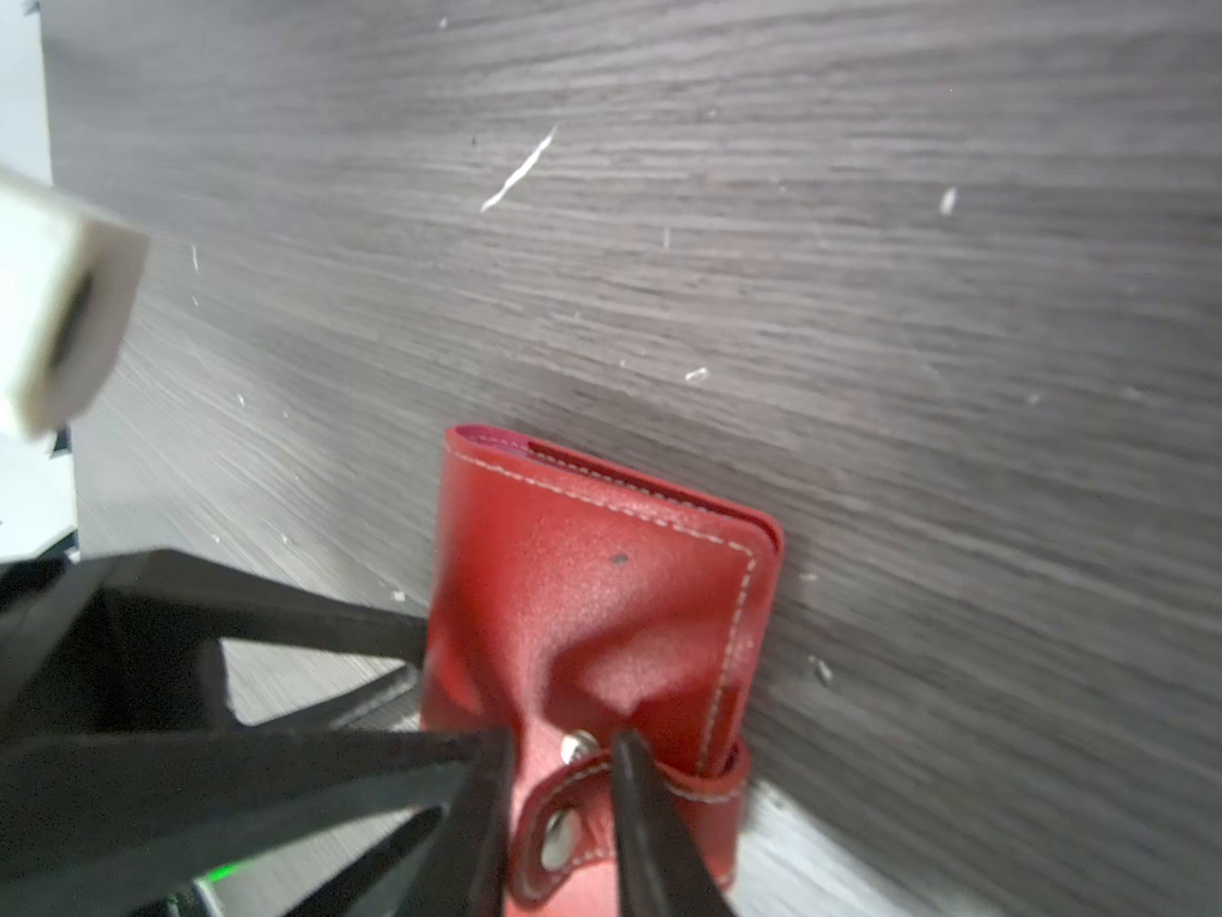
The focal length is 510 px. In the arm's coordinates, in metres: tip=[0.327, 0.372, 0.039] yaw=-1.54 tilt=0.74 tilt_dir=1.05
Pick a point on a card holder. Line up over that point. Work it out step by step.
Card holder: pixel (602, 587)
Spot straight below the gripper: (578, 754)
Error right in the image ≈ 0.004 m
Error up in the image ≈ 0.031 m
Image right, in the arm's axes = (cos(yaw), sin(yaw)) = (cos(-1.54), sin(-1.54)) = (0.031, -1.000)
Image up, in the arm's axes = (-sin(yaw), cos(yaw)) = (1.000, 0.031)
Move = error right * image right + error up * image up = 0.004 * (0.031, -1.000) + 0.031 * (1.000, 0.031) = (0.031, -0.003) m
Goal = tip + move = (0.327, 0.372) + (0.031, -0.003) = (0.358, 0.369) m
Length of the move = sqrt(0.031^2 + (-0.003)^2) = 0.031 m
Lined up to begin with (within 0.02 m)? 0.031 >= 0.02, so no
